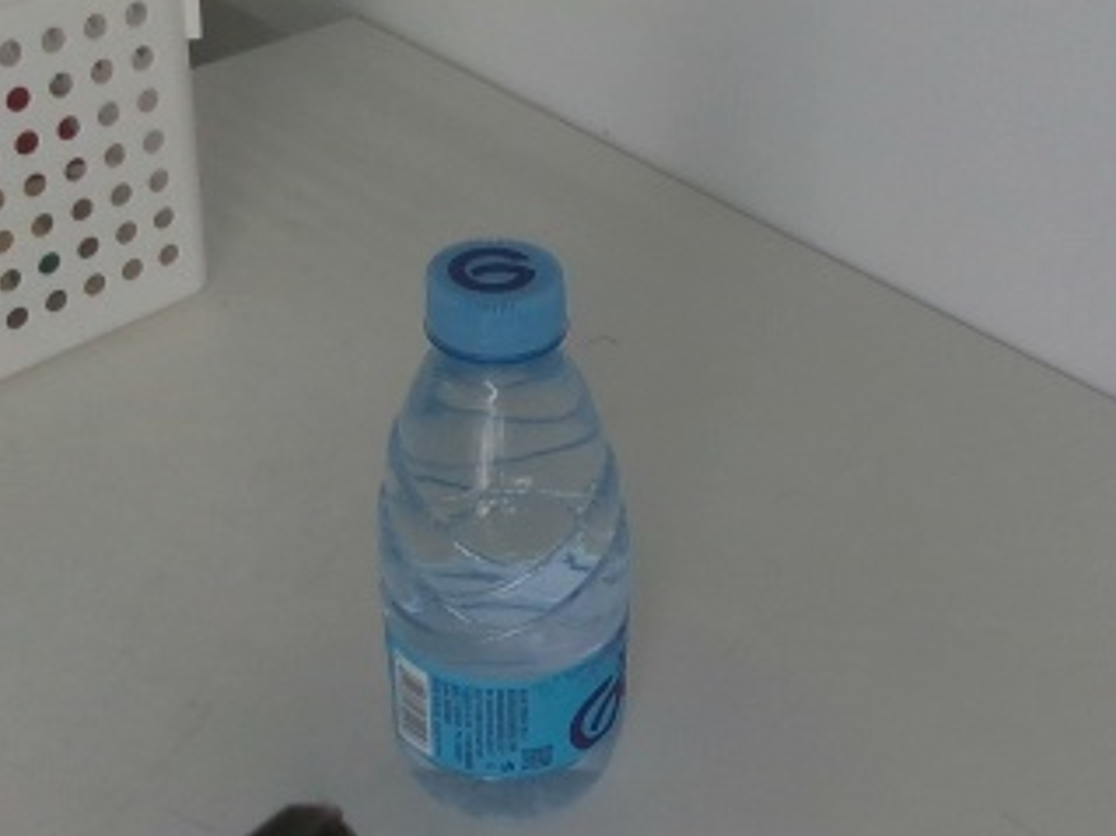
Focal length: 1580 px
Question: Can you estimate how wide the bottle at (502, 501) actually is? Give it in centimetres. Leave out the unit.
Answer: 5.8

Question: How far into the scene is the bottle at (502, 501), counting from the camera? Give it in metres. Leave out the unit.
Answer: 0.362

